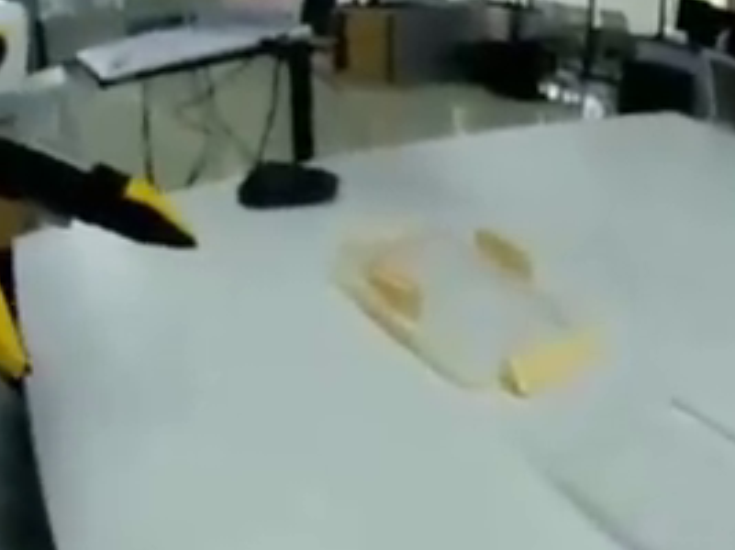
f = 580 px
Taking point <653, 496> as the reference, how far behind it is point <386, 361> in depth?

100 millimeters

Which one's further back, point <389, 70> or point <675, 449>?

point <389, 70>

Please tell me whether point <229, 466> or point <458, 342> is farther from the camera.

point <458, 342>

